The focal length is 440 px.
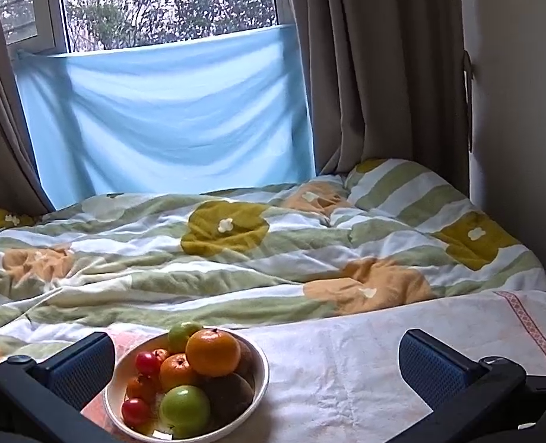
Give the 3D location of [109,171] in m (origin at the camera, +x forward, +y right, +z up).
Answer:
(1.746, -0.676, 0.210)

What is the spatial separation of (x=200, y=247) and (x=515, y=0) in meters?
1.222

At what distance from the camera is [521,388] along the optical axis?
87mm

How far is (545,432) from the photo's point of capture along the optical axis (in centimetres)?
6.3

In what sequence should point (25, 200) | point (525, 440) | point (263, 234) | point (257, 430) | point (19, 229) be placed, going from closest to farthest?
point (525, 440), point (257, 430), point (263, 234), point (19, 229), point (25, 200)

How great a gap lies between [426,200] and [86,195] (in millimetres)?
1348

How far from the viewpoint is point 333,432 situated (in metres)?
0.434

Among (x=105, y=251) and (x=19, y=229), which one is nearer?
(x=105, y=251)

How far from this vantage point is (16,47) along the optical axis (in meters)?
1.513

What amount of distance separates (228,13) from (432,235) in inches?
44.13

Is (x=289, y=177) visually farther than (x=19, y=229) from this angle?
Yes

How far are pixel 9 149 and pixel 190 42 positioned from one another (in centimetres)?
82.0

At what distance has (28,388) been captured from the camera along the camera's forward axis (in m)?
0.080

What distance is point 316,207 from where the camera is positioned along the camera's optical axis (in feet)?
4.476

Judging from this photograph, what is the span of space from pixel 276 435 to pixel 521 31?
51.68 inches

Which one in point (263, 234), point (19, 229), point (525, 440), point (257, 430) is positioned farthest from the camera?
point (19, 229)

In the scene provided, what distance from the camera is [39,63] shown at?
1.535m

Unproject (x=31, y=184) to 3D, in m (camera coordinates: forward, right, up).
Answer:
(1.590, -0.966, 0.154)

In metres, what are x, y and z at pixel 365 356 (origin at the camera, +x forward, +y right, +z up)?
(0.540, 0.119, -0.172)

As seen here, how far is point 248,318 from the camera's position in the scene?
924mm

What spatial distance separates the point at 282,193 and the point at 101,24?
990mm

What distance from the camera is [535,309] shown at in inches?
21.77

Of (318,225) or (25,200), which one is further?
(25,200)
